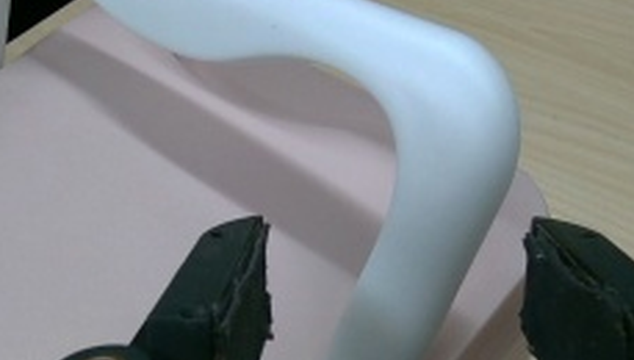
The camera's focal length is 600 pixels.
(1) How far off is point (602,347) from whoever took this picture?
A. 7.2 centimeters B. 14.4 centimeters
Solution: A
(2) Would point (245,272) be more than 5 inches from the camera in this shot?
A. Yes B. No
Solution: B
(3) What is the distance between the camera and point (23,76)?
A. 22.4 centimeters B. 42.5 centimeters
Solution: A
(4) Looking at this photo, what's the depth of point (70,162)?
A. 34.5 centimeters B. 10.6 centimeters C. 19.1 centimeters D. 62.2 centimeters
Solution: C
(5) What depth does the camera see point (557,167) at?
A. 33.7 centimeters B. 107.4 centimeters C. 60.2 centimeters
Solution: A
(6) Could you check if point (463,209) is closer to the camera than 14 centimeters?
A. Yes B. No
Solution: A
